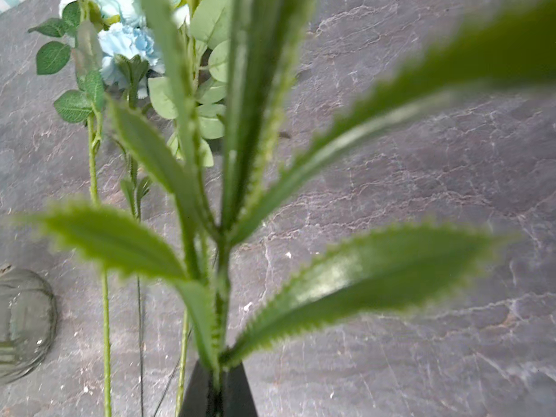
Who's closer to the camera, the point at column 264, row 290 or the point at column 6, row 2? Answer: the point at column 264, row 290
Who's closer to the camera, the point at column 466, row 297 or the point at column 375, row 0? Answer: the point at column 466, row 297
Who's closer to the camera, the point at column 368, row 37 or the point at column 516, row 148? Answer: the point at column 516, row 148
In this picture, how far from the camera is the point at column 468, row 164? Answer: 213 millimetres
